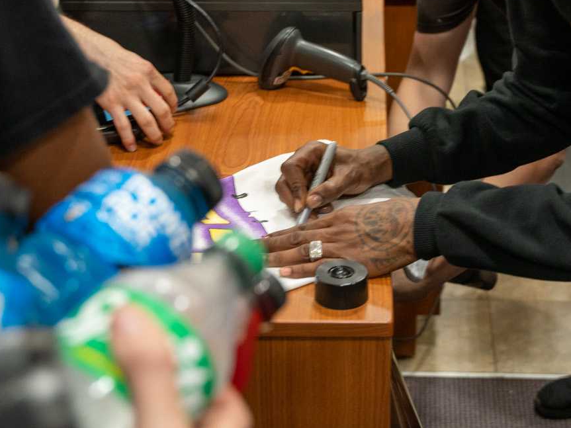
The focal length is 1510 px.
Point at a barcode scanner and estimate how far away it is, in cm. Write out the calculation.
Location: (308, 62)
Endpoints: (262, 53), (370, 77)
Apparent span = √((370 - 262)² + (77 - 53)²) = 111 px
Physical span ≈ 15.2 cm
Distance from the camera = focal length × physical span / apparent span = 1510 × 15.2 / 111 = 206.8 cm
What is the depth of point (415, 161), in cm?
192.8
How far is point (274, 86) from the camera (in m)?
2.117
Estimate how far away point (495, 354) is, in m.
2.692
